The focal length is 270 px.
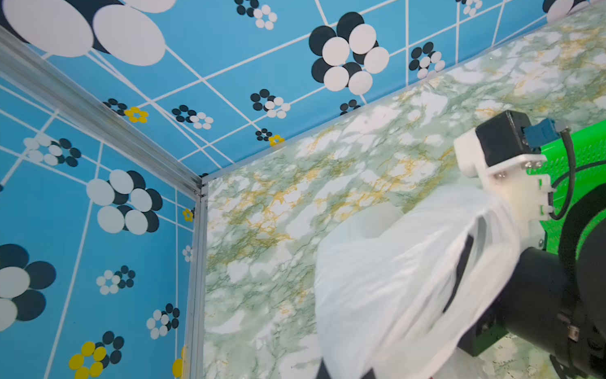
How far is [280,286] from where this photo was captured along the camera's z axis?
0.493 m

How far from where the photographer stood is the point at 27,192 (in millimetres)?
440

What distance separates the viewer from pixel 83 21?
454mm

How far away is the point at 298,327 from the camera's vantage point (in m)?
0.448

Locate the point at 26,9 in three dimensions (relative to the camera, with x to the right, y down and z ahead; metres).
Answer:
(-0.378, -0.233, 0.436)

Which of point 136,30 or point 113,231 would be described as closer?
point 136,30

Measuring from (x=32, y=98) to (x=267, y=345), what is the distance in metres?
0.512

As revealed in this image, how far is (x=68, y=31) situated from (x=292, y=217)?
434 mm

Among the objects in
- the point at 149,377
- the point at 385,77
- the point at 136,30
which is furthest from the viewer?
the point at 385,77

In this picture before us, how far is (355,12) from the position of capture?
478mm

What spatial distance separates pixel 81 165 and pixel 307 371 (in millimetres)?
486

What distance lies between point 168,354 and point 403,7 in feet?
2.397

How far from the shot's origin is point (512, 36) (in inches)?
21.11

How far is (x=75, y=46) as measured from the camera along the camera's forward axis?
478mm

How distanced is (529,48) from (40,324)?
2.941 feet

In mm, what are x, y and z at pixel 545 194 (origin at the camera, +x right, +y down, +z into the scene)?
(176, 4, 174)

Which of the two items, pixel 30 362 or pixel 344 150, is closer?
pixel 30 362

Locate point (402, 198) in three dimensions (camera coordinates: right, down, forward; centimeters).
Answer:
(17.9, 1.4, 46.5)

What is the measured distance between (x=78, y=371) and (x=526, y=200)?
559 mm

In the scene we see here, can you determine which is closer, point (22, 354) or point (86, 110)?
point (22, 354)

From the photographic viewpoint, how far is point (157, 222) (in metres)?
0.621

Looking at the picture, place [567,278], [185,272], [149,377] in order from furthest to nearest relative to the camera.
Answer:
[185,272] → [149,377] → [567,278]

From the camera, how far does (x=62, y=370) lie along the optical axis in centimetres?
40.6
